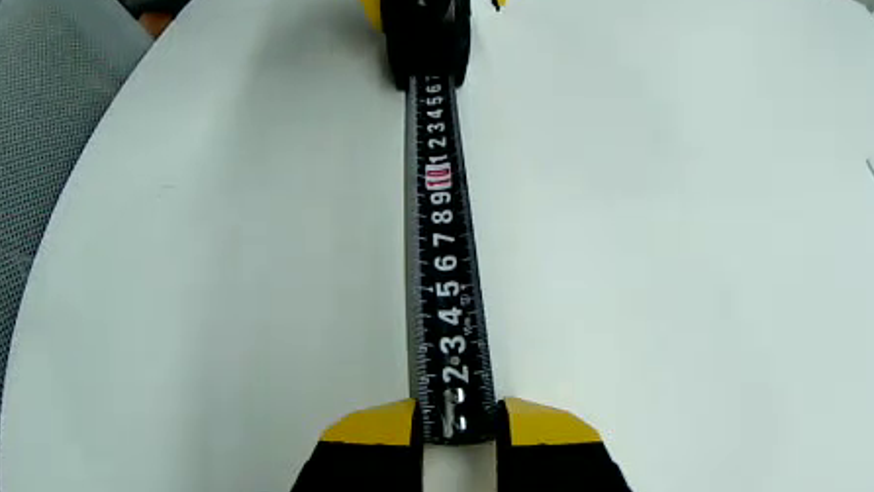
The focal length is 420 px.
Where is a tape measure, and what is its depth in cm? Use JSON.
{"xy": [455, 398], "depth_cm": 11.5}
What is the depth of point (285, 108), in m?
0.212
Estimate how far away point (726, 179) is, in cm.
18.4
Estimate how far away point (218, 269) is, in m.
0.153
